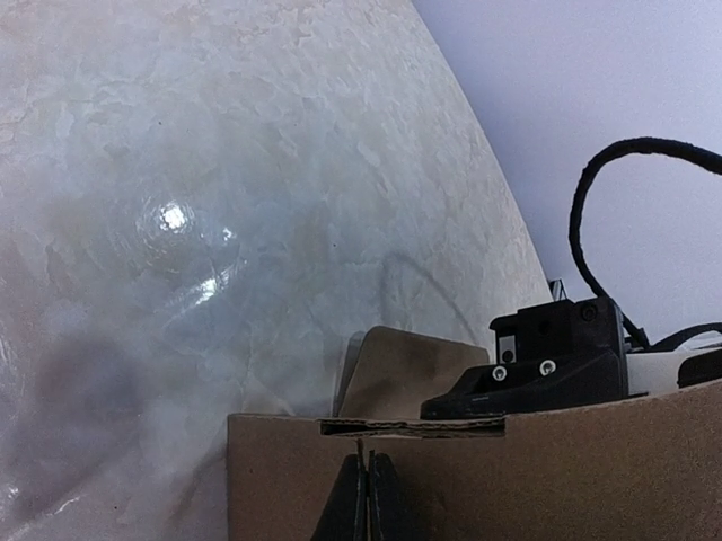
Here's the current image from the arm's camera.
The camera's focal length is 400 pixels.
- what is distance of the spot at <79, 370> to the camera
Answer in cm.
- Roughly 11.5 centimeters from the viewpoint.
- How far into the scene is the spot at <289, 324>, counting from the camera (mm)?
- 196 millimeters or so.
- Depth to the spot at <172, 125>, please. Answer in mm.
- It's roughly 168 millimeters from the lens.
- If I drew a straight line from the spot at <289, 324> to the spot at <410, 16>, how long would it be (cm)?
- Around 45.6 centimeters, point to point.
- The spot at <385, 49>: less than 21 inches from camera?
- Yes
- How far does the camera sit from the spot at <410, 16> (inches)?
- The camera is 17.8 inches from the spot at <410, 16>.
